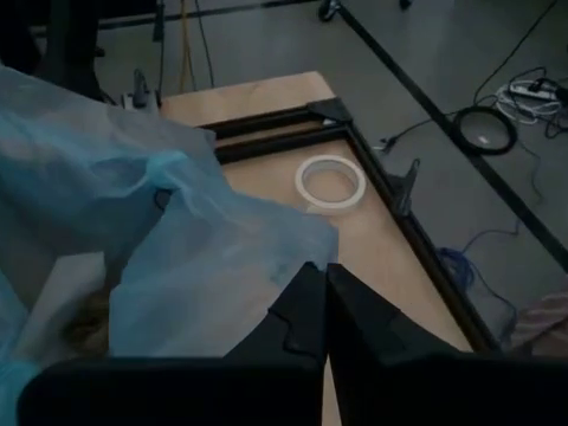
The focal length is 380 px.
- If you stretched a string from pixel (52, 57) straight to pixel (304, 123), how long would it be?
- 1.2 ft
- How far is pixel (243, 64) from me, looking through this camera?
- 6.8 ft
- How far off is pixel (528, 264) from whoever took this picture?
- 4.5 ft
